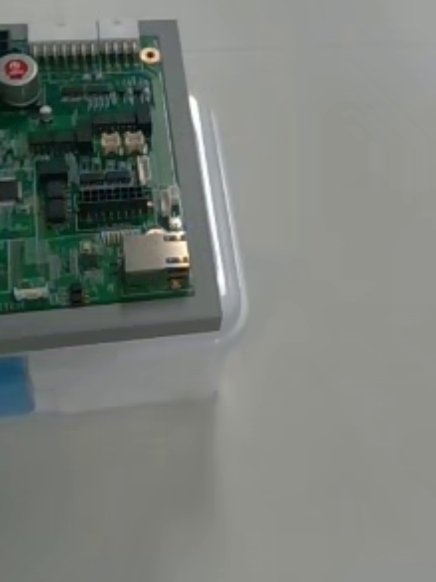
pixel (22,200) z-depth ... 329 millimetres.
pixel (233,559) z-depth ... 405 millimetres.
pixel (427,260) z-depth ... 493 millimetres.
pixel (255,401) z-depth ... 445 millimetres.
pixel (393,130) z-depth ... 541 millimetres.
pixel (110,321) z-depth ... 309 millimetres.
